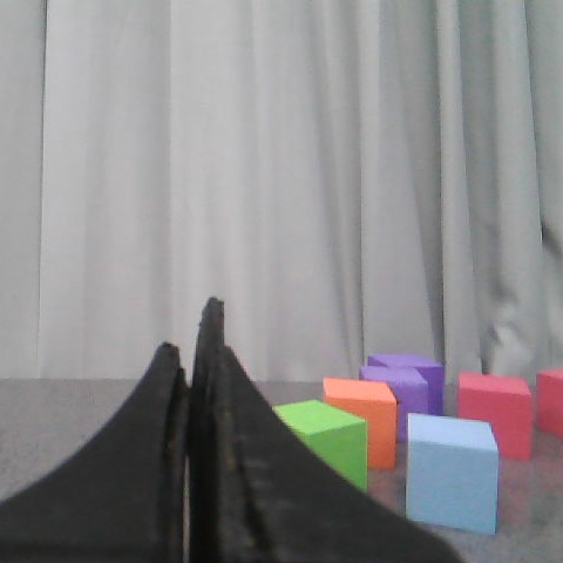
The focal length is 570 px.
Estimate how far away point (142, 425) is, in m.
0.085
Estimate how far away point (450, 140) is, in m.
0.763
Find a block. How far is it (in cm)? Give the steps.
Location: (453, 454)
Edges: (450, 525), (454, 419)
Size in pixels = sqrt((454 - 450)^2 + (525 - 419)^2) = 106 px
Physical size: about 7.8 cm
Depth = focal length * physical size / size in pixels = 570 * 7.8 / 106 = 41.9 cm
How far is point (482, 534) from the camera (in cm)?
39.9
